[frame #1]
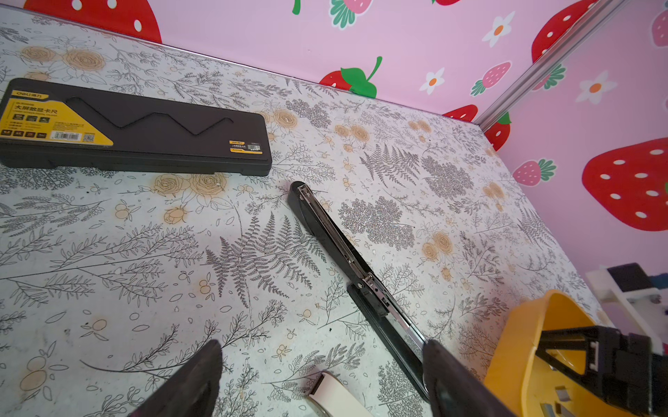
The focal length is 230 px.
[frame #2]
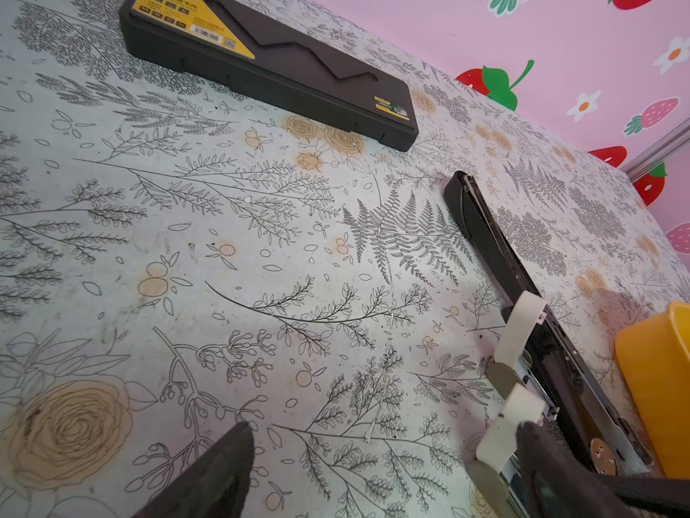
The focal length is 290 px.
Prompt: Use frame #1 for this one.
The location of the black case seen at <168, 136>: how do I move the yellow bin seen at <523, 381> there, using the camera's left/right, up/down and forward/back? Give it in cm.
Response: left by 38.3 centimeters / up by 24.4 centimeters / forward by 2.7 centimeters

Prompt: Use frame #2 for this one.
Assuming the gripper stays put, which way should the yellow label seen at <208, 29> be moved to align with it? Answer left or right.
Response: right

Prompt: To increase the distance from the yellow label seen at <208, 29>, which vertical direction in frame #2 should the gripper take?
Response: down

